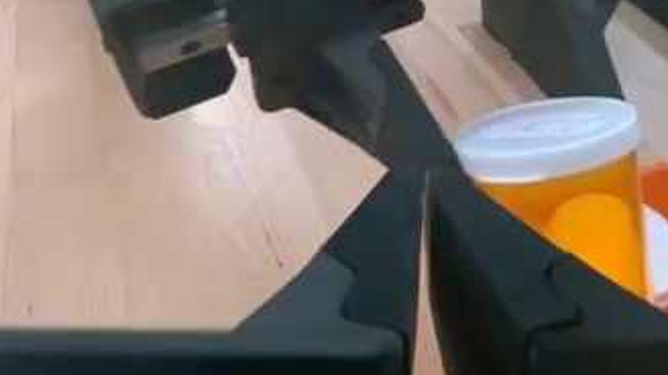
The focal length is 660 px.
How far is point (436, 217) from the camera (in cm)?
9.4
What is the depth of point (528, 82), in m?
0.407
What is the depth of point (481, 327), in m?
0.076
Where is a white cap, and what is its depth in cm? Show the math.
Pixel: (544, 139)
Edge pixels: (461, 157), (637, 121)
Apparent span = sqrt((637 - 461)^2 + (157 - 121)^2) = 180 px
Physical span ≈ 4.0 cm
Distance = focal length * physical span / apparent span = 660 * 4.0 / 180 = 14.7 cm
